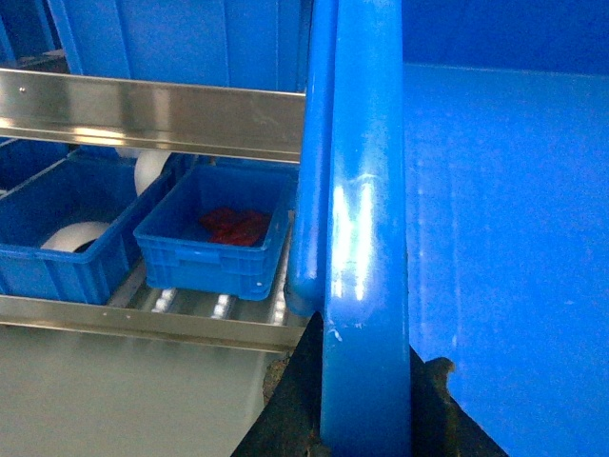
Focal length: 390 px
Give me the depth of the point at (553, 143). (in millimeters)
Around 262 millimeters.
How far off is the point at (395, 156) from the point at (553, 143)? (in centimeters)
It comes to 23.9 centimeters.
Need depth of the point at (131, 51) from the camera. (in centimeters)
Estimated at 49.1 centimeters.
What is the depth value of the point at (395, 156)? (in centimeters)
About 8.0 centimeters.
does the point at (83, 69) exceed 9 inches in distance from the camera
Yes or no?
yes
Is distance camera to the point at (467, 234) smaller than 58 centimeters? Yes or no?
yes
